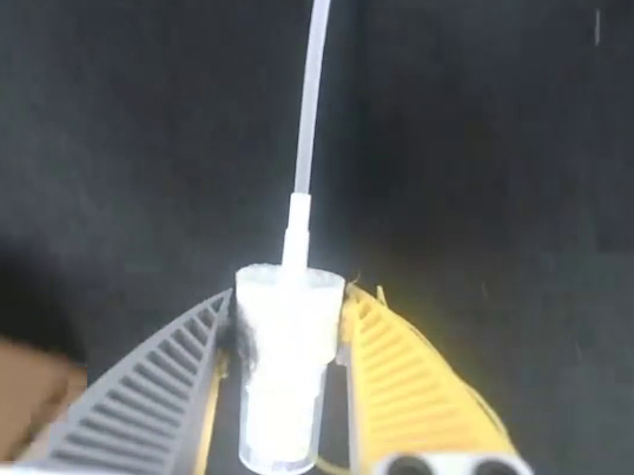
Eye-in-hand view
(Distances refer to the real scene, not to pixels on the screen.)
The spot at pixel 567,41 and the spot at pixel 354,83: distance?
roughly 4.9 cm
Which has the lower depth value, the spot at pixel 461,336 or the spot at pixel 567,41?
the spot at pixel 567,41
Looking from the camera, how much further away is the spot at pixel 354,83 than the spot at pixel 144,370?
roughly 2.9 cm
How far is the spot at pixel 581,197 from me, looking through this camera?
roughly 13.7 cm
